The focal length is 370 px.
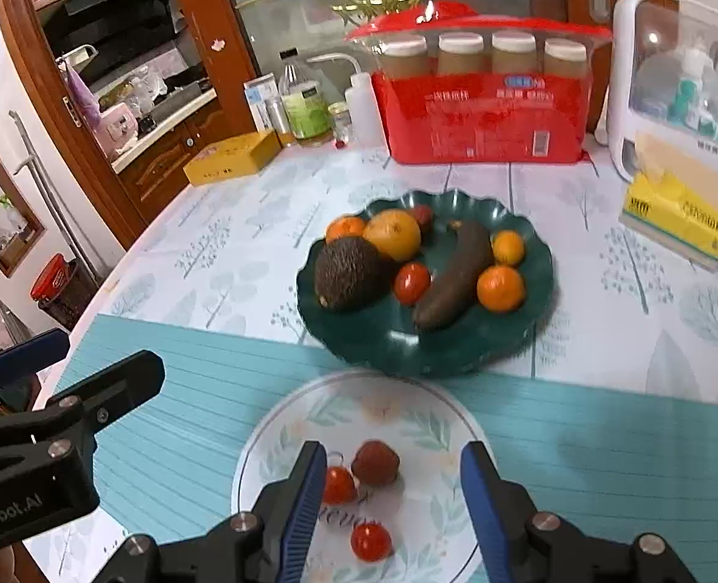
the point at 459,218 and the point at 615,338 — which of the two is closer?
the point at 615,338

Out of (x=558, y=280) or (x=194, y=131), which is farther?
(x=194, y=131)

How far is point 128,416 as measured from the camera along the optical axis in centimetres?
33.7

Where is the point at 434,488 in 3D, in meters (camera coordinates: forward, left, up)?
(0.225, -0.051, -0.134)

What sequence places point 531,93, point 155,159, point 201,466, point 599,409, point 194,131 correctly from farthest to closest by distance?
point 194,131 > point 155,159 > point 531,93 > point 201,466 > point 599,409

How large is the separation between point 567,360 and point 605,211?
0.770 feet

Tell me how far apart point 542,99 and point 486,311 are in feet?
0.99

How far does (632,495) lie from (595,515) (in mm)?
34

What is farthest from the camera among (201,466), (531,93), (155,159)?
(155,159)

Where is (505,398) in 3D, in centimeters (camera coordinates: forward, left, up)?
(25.7, -11.1, -8.0)

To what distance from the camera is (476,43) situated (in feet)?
1.19

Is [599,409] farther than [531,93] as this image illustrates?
No

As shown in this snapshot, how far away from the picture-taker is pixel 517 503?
0.08 metres

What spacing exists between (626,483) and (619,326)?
0.14 metres

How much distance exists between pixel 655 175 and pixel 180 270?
2.030 feet

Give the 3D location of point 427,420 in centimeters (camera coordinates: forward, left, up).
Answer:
(26.2, -5.1, -9.6)

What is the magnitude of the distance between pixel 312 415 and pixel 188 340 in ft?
0.63

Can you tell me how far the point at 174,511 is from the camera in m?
0.25

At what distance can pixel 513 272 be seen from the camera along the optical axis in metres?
0.29

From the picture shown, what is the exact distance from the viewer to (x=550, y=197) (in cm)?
41.4

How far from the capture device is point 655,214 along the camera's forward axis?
31.1 cm

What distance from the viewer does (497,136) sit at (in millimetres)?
449

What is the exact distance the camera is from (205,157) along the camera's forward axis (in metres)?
0.68
